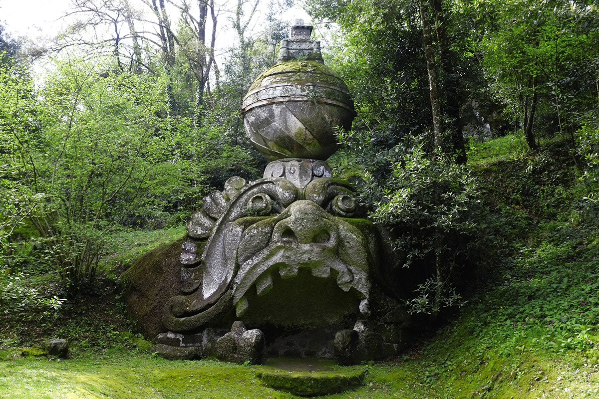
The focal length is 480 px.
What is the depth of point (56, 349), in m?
5.402
